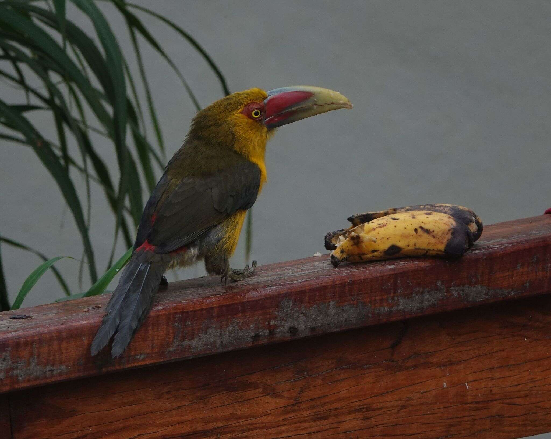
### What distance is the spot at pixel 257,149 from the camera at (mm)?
958 millimeters

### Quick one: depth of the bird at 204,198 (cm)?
88.5 centimeters

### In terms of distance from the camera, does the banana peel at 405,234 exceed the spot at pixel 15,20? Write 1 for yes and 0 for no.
0

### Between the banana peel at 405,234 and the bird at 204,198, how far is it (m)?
0.179 meters

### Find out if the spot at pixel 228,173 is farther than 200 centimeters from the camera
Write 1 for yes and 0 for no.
0

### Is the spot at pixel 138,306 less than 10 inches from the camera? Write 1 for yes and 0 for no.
0

